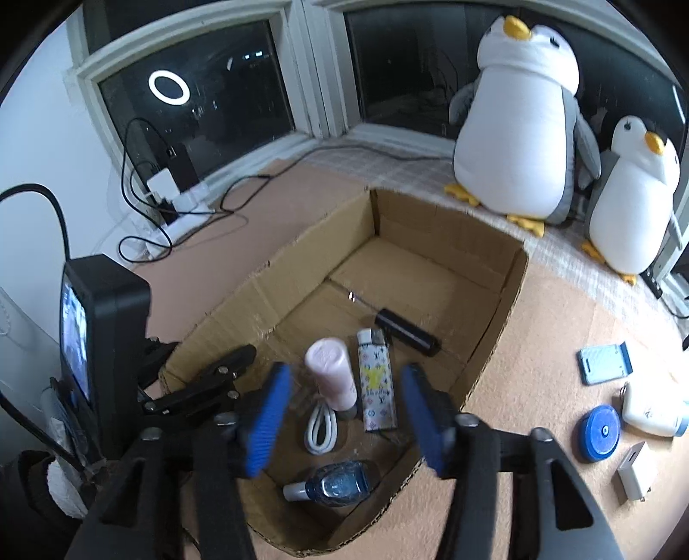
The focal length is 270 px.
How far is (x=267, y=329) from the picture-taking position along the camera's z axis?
232 mm

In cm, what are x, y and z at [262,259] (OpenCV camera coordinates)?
(-9.9, -4.7, 30.0)

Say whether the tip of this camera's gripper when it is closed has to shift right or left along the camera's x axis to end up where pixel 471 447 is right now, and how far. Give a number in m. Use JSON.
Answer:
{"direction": "right", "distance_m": 0.034}

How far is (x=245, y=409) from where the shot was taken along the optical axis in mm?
81

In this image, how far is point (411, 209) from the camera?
23.7 centimetres

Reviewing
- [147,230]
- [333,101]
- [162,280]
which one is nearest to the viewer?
[162,280]

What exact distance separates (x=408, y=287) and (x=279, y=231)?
18.6 cm

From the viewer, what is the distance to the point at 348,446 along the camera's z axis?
0.16m

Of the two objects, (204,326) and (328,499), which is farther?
(204,326)

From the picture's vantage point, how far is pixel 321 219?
22.6 centimetres

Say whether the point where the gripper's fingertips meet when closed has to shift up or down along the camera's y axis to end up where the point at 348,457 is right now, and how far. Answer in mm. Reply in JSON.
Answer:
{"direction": "down", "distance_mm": 71}

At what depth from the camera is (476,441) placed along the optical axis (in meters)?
0.06

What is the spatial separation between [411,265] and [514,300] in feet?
0.40

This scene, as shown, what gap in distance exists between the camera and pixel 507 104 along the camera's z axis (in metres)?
0.19

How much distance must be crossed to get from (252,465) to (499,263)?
0.23 meters

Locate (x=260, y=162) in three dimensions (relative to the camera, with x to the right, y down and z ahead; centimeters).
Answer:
(-17.6, -28.2, 47.6)

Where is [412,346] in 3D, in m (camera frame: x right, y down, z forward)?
(0.051, 0.036, 0.197)

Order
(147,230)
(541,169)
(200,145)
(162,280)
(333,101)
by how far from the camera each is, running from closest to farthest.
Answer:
(541,169) → (162,280) → (147,230) → (200,145) → (333,101)

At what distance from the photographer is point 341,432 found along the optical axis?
17.2 centimetres

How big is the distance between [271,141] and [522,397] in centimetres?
62.9

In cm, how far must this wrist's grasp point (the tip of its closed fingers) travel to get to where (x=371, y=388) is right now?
5.8

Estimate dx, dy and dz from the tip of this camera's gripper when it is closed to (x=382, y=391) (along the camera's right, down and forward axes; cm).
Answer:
(2.4, 2.7, 4.7)

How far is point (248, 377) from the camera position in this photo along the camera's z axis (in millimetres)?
207

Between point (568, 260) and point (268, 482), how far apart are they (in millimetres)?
381

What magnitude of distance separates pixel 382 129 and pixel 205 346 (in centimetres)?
52.7

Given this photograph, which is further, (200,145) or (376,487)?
(200,145)

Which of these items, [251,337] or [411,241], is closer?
[251,337]
